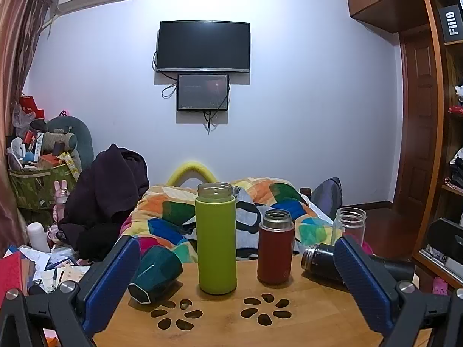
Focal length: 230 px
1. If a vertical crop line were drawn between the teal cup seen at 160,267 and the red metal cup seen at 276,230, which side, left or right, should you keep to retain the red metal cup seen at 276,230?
right
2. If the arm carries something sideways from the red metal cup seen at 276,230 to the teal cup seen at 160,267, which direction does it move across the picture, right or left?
left
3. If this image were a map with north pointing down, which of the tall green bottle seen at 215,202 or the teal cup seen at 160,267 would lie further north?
the teal cup
